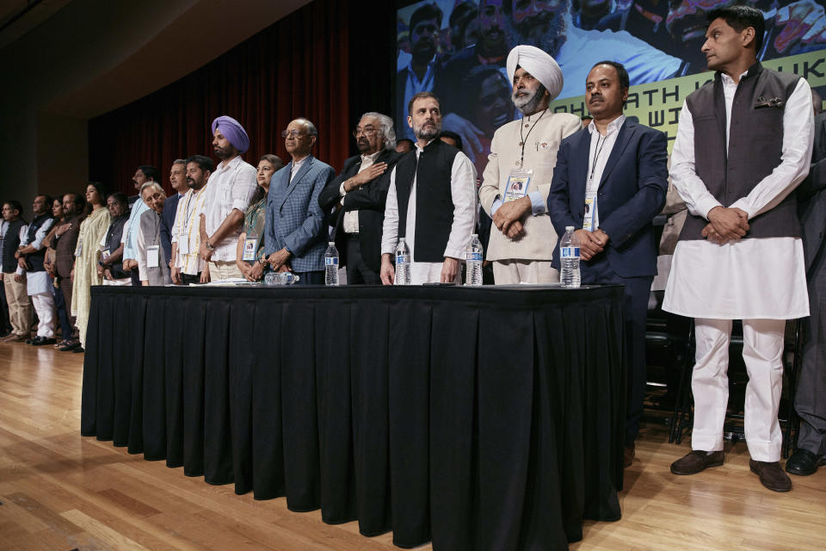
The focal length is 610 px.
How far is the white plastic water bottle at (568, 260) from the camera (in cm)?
188.1
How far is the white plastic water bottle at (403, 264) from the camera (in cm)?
261.0
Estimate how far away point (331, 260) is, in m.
2.928
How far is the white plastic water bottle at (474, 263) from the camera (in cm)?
224.6
